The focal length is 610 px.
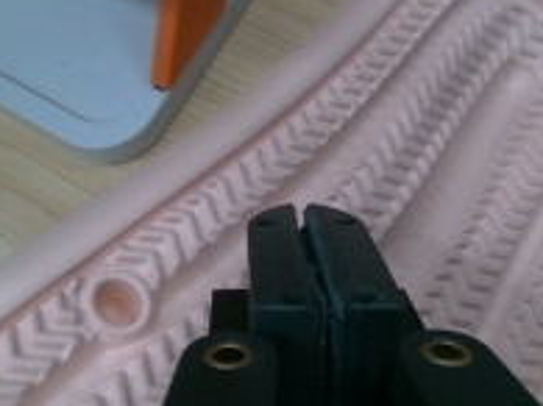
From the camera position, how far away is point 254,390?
0.064 metres

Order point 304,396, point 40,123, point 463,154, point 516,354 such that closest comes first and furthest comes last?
point 304,396 < point 516,354 < point 463,154 < point 40,123

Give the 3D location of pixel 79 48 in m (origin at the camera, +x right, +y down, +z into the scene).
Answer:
(-0.070, -0.056, 0.217)

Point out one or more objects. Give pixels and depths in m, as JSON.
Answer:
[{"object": "chevron-patterned sole", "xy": [441, 143], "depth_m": 0.179}]

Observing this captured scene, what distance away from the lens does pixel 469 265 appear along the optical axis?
6.65 inches

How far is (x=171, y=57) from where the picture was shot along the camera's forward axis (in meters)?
0.192

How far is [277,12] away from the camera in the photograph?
0.731ft

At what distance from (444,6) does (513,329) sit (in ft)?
0.322

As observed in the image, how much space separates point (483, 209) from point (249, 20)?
0.108 meters

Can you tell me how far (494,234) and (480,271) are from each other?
0.012 meters

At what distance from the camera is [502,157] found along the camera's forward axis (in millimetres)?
184

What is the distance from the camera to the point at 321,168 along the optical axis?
0.168m

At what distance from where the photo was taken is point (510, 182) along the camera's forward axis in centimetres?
18.0

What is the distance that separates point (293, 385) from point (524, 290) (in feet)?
0.368

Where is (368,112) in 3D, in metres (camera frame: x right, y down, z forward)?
(0.028, -0.026, 0.176)

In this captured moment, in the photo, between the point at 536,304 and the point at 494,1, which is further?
the point at 494,1

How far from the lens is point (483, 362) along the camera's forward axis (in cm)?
7.0

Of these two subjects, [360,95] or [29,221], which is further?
[29,221]
